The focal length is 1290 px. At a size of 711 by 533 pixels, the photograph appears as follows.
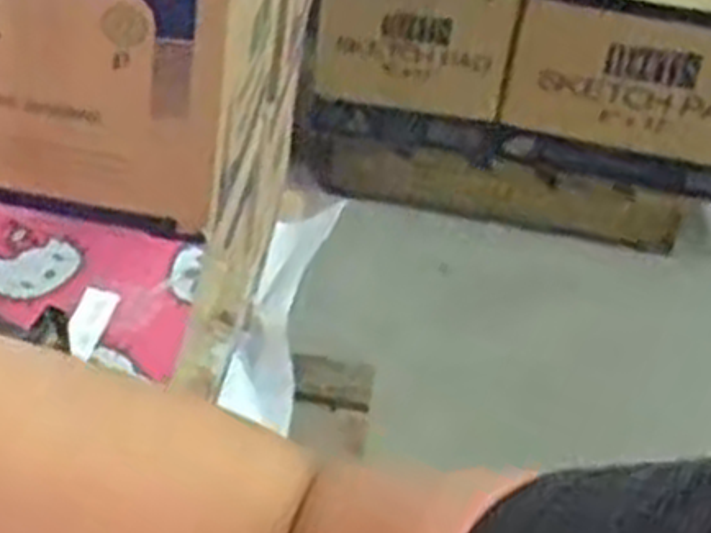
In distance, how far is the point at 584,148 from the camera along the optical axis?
223.4 cm

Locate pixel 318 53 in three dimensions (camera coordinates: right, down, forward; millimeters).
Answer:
(-63, -361, 2177)

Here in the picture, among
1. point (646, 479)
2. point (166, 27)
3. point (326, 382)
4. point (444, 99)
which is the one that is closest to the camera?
point (646, 479)

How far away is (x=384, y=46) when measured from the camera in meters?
2.104

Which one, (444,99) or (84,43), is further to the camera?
(444,99)

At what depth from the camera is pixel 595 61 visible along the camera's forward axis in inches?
84.54

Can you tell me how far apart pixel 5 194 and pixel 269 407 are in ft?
1.598

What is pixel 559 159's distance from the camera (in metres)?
2.255

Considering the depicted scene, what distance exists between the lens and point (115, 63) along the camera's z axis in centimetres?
90.7

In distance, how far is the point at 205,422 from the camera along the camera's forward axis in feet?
1.217

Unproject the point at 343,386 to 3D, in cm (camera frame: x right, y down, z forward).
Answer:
(-1.8, 16.2, 177.0)

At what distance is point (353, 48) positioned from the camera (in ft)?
7.028

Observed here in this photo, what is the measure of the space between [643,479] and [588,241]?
211.9 centimetres

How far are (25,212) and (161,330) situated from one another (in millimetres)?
156

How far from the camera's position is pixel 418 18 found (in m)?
2.064

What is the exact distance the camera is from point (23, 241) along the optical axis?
96.0 centimetres

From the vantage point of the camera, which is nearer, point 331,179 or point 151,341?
point 151,341

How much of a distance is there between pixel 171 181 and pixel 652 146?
1.455 meters

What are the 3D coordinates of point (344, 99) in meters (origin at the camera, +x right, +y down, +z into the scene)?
(-0.018, -0.283, 2.181)

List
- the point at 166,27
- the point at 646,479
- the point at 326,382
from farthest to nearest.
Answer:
the point at 326,382, the point at 166,27, the point at 646,479

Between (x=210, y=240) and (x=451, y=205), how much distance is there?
1354mm

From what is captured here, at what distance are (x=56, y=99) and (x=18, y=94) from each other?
2.8 cm

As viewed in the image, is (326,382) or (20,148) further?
(326,382)
